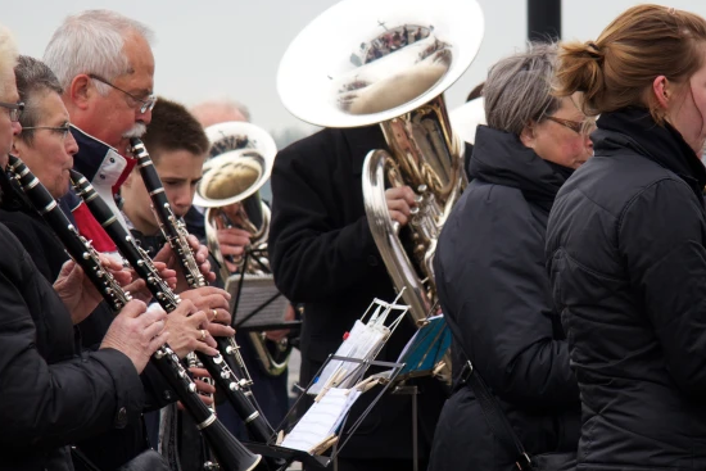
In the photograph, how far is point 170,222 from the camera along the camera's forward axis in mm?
6891

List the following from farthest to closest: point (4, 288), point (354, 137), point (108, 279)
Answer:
point (354, 137) → point (108, 279) → point (4, 288)

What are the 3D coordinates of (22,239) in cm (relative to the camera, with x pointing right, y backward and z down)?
(-71, -555, 1)

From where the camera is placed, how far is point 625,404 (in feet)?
17.1

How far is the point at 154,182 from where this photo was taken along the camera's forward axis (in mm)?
6884

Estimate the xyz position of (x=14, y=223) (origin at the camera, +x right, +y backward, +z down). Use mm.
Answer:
(-728, -5529, -25)

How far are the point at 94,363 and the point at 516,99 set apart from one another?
203cm

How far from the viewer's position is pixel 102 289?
232 inches

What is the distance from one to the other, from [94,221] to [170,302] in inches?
13.2

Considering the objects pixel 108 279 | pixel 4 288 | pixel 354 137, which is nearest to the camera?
pixel 4 288

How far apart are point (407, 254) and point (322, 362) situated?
469 millimetres

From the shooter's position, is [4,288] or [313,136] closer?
[4,288]

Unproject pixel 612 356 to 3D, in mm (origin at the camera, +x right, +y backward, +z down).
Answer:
(529, -5237, 246)

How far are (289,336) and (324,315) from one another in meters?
2.34

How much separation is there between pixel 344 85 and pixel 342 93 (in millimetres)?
48

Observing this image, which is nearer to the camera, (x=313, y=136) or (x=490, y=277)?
(x=490, y=277)

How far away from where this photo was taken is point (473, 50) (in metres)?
8.08

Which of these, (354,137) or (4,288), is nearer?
(4,288)

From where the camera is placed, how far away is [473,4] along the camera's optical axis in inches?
336

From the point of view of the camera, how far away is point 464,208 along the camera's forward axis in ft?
22.1

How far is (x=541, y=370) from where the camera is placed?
6.15m

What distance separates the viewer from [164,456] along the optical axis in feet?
22.0

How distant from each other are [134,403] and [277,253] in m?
3.47
